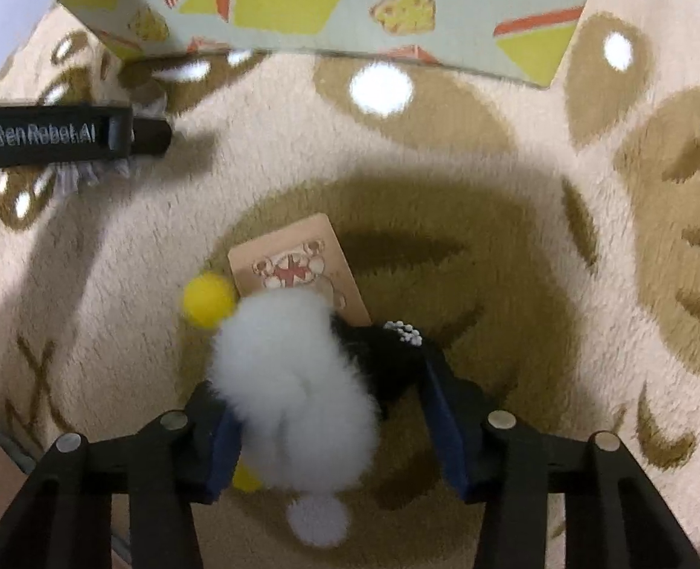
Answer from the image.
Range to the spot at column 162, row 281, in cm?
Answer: about 14.5 cm
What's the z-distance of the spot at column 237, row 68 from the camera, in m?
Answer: about 0.153 m
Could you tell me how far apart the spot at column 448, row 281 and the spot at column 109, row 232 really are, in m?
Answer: about 0.156 m
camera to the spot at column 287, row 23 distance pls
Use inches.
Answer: about 5.0 in
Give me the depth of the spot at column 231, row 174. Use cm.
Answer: about 14.6 cm
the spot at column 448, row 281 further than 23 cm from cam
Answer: no
